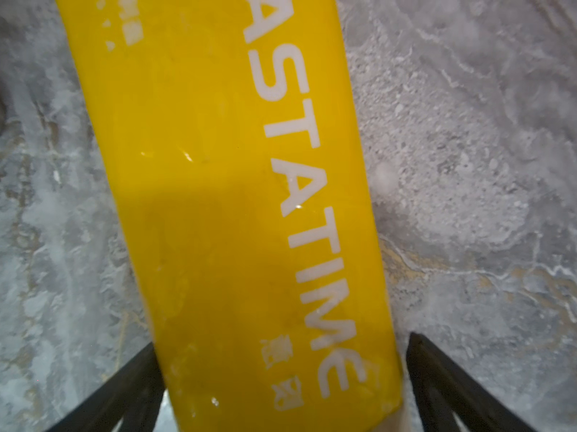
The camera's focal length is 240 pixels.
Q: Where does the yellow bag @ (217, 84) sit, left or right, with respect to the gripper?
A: left
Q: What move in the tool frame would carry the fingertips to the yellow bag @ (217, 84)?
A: left 18 mm, up 87 mm, forward 16 mm
